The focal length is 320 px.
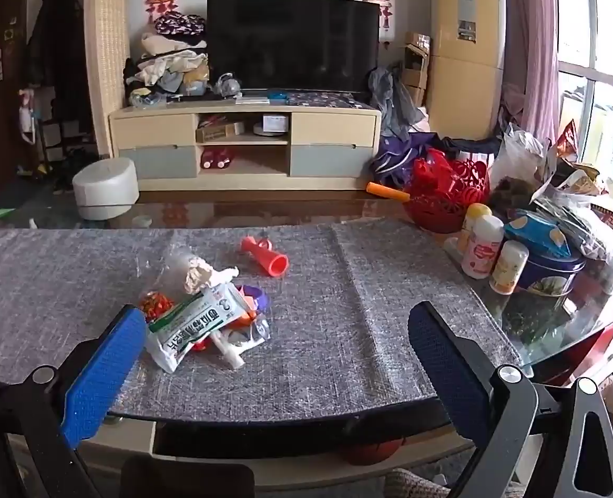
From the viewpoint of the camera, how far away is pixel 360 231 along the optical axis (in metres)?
0.641

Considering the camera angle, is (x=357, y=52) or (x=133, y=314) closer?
(x=133, y=314)

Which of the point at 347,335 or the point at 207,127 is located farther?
the point at 207,127

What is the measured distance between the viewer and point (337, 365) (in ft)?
1.220

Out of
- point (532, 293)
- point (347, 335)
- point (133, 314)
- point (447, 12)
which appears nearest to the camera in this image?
point (133, 314)

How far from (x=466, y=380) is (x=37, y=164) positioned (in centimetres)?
270.6

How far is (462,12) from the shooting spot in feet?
4.599

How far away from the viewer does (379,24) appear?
5.601 feet

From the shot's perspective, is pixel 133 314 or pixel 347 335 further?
pixel 347 335

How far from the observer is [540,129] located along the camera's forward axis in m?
1.396

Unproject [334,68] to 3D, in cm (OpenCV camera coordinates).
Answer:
(19.6, -112.4, 181.2)

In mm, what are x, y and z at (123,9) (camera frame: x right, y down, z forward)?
(-1097, -1451, 1338)

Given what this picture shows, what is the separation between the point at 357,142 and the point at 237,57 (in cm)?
90.2

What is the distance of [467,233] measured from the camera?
55.7 cm

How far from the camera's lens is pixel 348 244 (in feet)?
1.973

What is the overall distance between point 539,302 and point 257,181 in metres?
1.532

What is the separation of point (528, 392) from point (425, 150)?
1875 millimetres

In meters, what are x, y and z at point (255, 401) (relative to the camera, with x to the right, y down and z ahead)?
(-0.052, 0.167, 0.322)

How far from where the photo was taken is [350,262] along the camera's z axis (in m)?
0.552

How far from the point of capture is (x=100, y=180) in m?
1.220

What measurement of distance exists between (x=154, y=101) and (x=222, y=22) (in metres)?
0.646

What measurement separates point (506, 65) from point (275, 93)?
1.527m

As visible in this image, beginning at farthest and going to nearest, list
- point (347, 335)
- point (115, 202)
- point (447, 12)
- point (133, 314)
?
point (447, 12) > point (115, 202) > point (347, 335) > point (133, 314)
